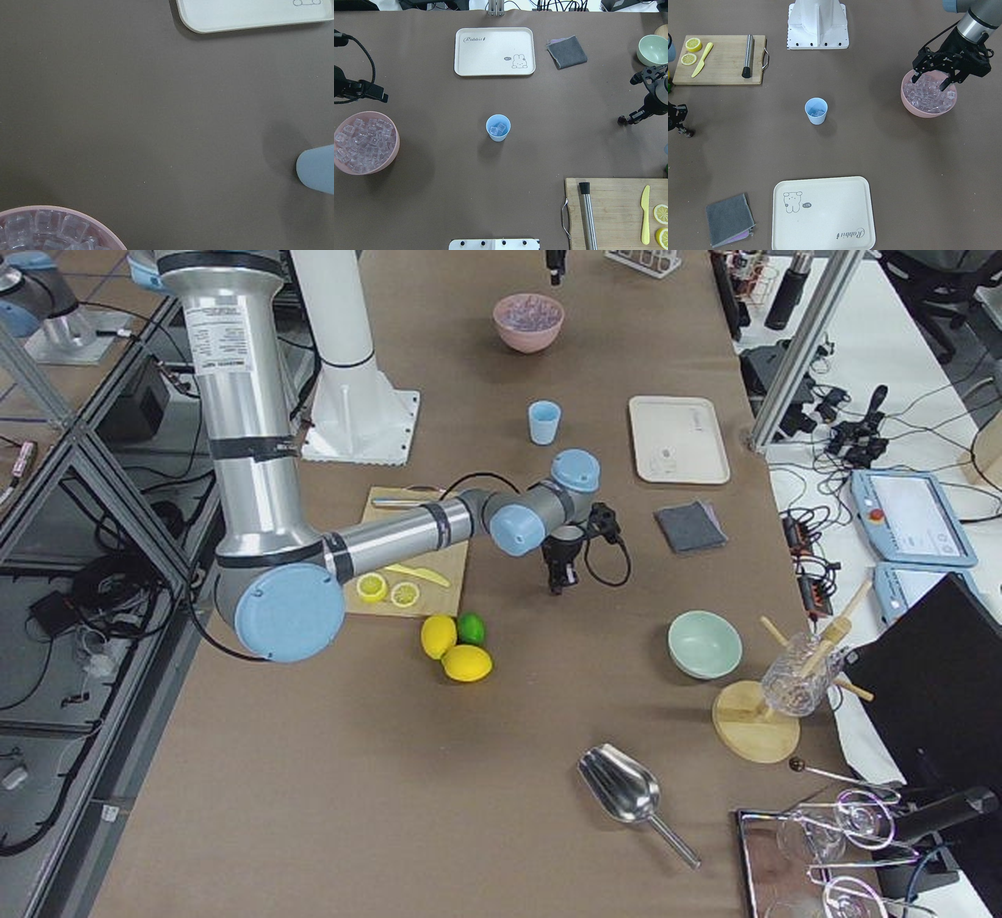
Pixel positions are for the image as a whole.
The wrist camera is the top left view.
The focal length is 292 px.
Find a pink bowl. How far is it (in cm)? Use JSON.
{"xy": [32, 208], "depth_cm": 28.0}
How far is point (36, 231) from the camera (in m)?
0.292
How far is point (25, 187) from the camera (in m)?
0.347
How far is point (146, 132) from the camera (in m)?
0.394
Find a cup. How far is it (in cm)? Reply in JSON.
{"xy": [318, 168], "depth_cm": 39.7}
